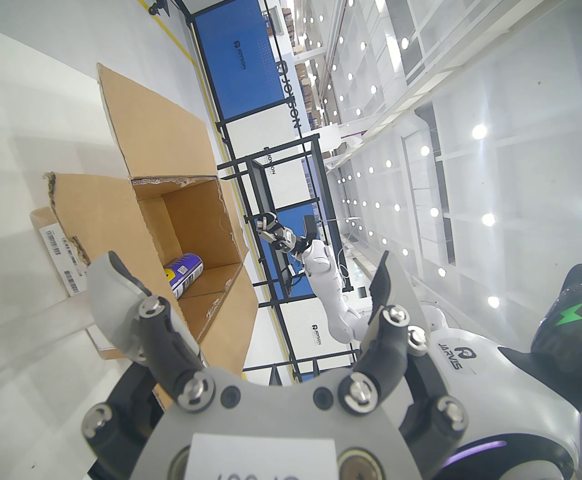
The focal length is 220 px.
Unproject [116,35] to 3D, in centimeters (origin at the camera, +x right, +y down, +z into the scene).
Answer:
(-115.0, -148.4, 139.2)

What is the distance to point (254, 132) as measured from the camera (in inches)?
121.25

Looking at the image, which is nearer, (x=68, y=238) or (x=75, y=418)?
(x=68, y=238)

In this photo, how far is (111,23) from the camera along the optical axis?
1.348 metres

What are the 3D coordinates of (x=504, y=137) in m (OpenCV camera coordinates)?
(3.562, -1.687, 3.137)

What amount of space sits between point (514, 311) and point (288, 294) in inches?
187.76

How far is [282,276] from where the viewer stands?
3.914 feet

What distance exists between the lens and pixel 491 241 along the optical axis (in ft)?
11.981

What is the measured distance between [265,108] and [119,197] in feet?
10.907

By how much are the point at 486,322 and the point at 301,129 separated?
4.962 meters

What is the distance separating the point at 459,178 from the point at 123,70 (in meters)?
5.180

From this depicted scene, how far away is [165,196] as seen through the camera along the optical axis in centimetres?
54.0

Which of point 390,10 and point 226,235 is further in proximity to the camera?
point 390,10

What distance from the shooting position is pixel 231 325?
1.325ft

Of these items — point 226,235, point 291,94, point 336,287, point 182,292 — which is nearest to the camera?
point 182,292

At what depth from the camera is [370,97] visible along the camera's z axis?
4798 mm

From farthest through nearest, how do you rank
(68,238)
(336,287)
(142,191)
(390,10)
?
(390,10), (336,287), (142,191), (68,238)

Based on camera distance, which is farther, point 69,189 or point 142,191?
point 142,191

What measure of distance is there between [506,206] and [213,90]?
4922 mm

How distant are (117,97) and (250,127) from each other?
10.557ft

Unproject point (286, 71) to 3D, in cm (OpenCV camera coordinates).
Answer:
(11.0, -232.9, 284.7)

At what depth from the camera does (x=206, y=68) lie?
2914mm

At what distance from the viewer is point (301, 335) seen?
3602mm
